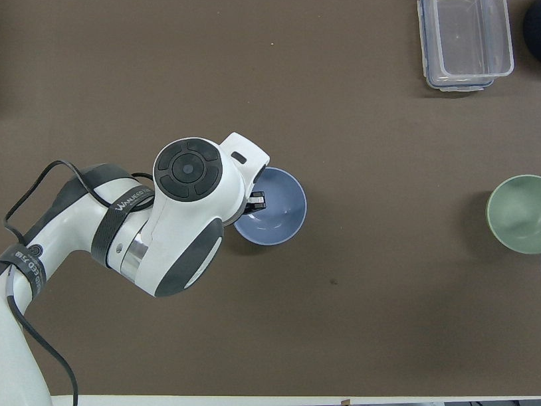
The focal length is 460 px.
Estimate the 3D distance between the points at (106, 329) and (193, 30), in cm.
58.3
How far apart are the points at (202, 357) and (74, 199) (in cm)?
46.3
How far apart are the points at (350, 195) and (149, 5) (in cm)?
53.5
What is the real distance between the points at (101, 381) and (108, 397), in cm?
3.0
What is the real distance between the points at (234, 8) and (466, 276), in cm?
67.1
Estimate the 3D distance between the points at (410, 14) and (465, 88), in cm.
17.8
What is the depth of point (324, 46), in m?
0.89
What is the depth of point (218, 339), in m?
0.82
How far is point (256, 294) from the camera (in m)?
0.84
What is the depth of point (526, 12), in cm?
87.5
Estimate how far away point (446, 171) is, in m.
0.85
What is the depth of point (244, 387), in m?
0.81
